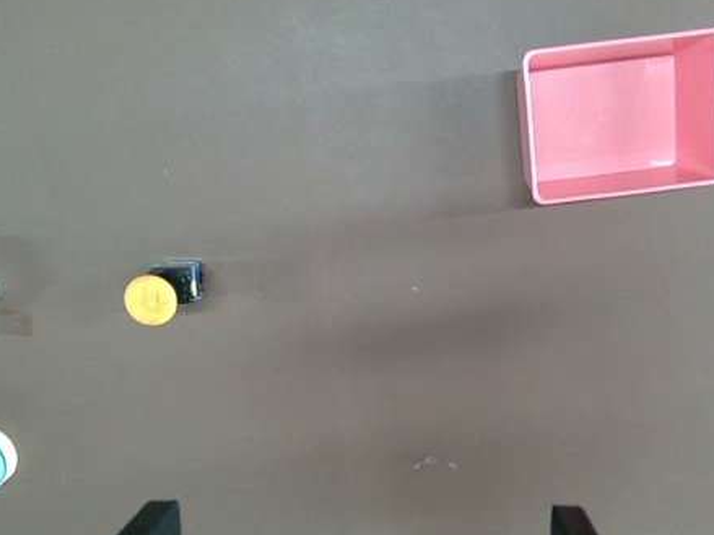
Find the true width of the yellow button. Answer in inches. Tell me briefly. Answer: The yellow button has a width of 1.5 inches.
What's the distance to the yellow button from the camera position, in inches? Tell me briefly. Answer: The depth of the yellow button is 18.4 inches.
How far does the camera sit from the pink bin, in inches? Tell me briefly. Answer: Seen from the camera, the pink bin lies at a depth of 20.5 inches.
